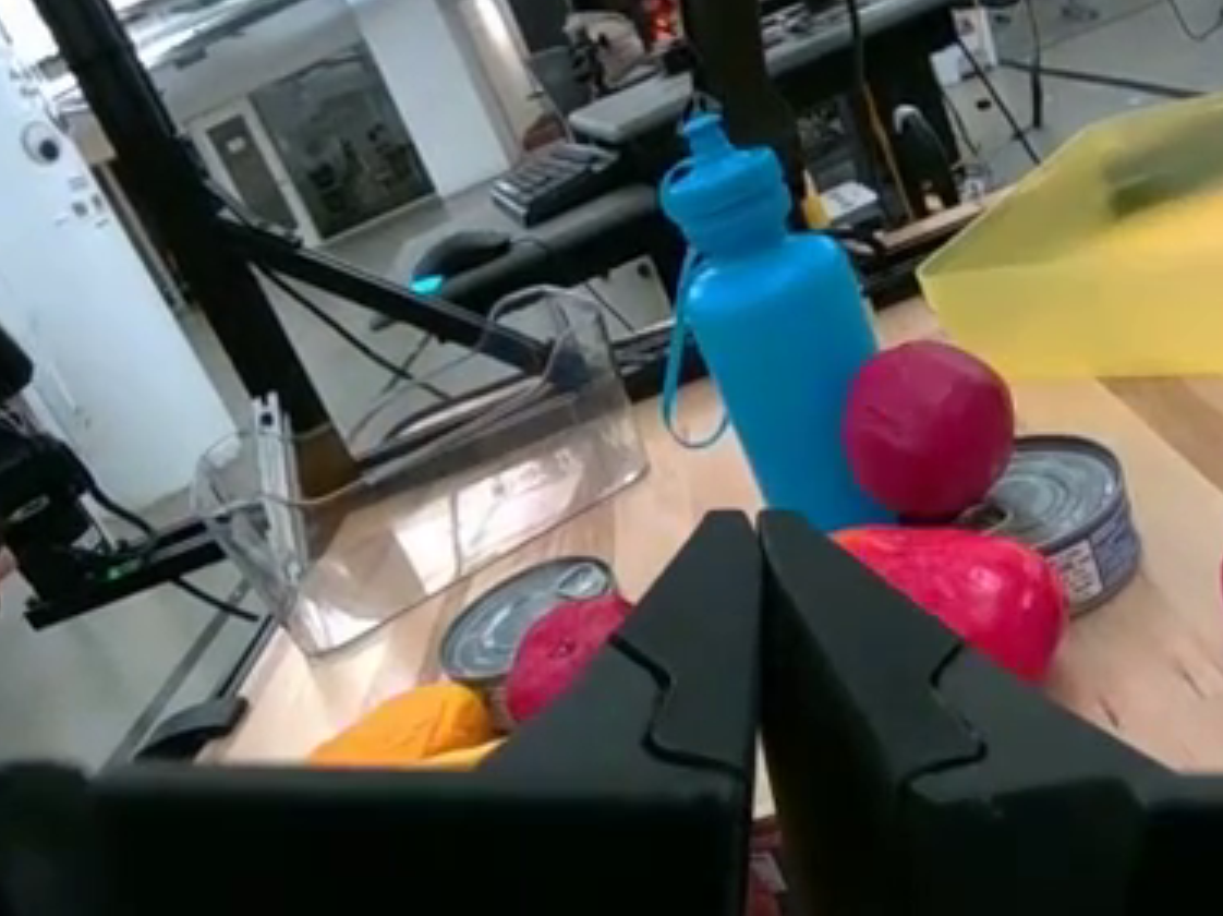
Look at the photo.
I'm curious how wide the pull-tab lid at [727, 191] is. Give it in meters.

0.050

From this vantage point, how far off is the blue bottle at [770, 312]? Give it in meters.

0.430

